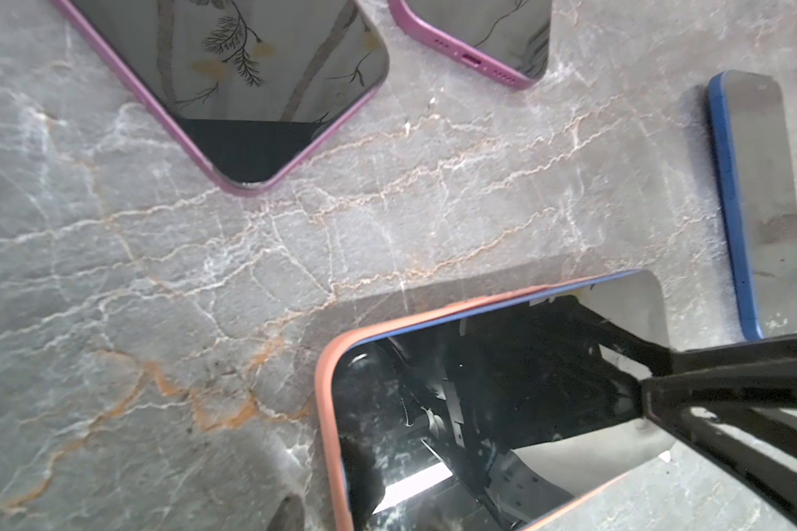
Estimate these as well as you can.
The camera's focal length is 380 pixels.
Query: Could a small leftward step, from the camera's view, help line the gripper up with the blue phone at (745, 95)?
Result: no
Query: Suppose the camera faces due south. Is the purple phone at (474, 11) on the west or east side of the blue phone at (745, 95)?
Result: east
